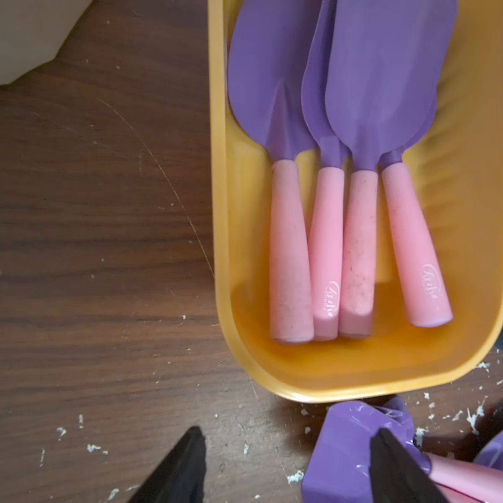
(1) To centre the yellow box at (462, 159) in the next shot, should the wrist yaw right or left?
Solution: right
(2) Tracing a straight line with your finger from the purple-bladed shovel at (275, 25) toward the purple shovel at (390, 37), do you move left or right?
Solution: right
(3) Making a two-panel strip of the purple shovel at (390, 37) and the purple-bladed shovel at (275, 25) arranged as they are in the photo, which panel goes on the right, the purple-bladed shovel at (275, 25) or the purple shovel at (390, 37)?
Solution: the purple shovel
